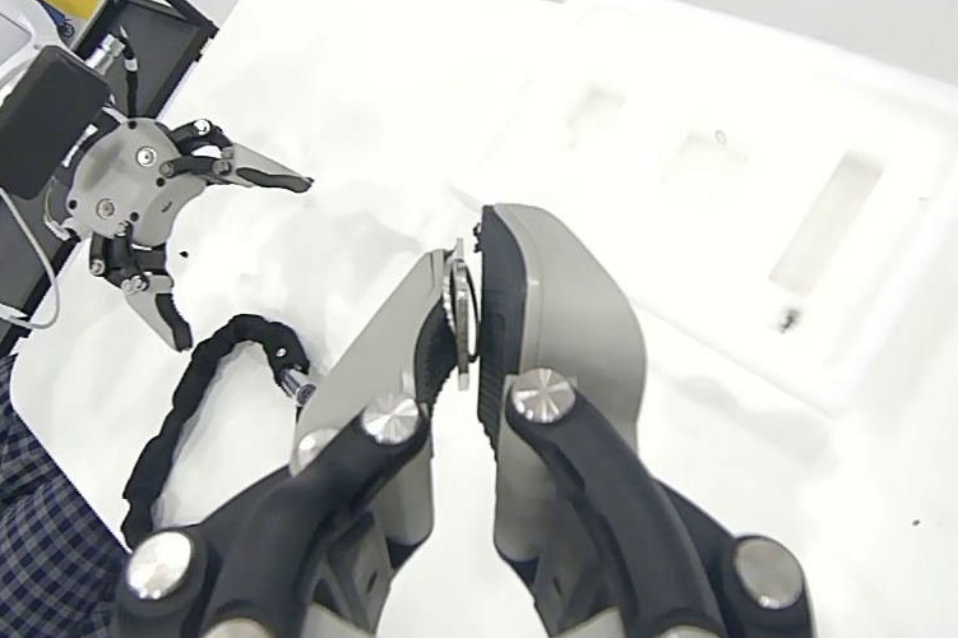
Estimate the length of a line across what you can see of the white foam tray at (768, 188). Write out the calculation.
True span ≈ 28.3 cm
Opposite edges: (558, 54), (927, 265)
Apparent span = √((927 - 558)² + (265 - 54)²) = 425 px
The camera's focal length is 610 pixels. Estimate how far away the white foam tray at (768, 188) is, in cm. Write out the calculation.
Distance = focal length · true span / apparent span = 610 · 28.3 / 425 = 40.6 cm
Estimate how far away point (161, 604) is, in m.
0.07
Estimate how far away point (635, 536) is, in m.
0.07
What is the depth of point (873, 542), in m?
0.32
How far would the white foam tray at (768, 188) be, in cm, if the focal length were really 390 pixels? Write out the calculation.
Distance = focal length · true span / apparent span = 390 · 28.3 / 425 = 26.0 cm
